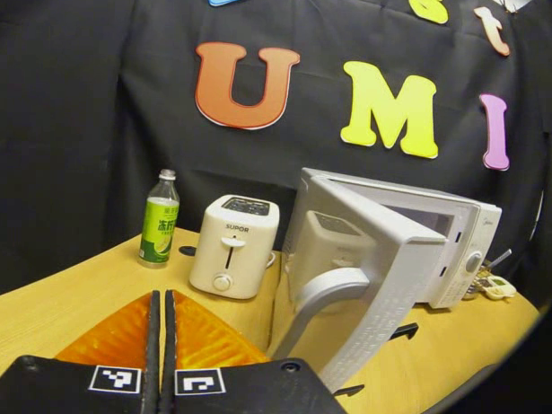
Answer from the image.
Can you estimate how far the door at (368, 270) is from the green-labelled bottle at (160, 227) in inches? Roughly is fine.
16 in.
For this image, determine the depth of the green-labelled bottle at (160, 227). In inches, please. Roughly is fine.
18 in.
Is the white toaster at (233, 243) more than 32 in from where the picture was taken? Write 1 for yes and 0 for no.
0
Estimate how far from the lens the door at (368, 270) is. In inches, please. Roughly is fine.
6 in.
The spot at pixel (118, 162) is how far from the camera in inches? Roughly is fine.
29 in.
What is the distance between the white toaster at (233, 243) and the spot at pixel (118, 162), measured point to point in inches? Roughly is fine.
22 in.
i need the depth for the spot at pixel (254, 32)
In inches, please. Roughly is fine.
29 in.
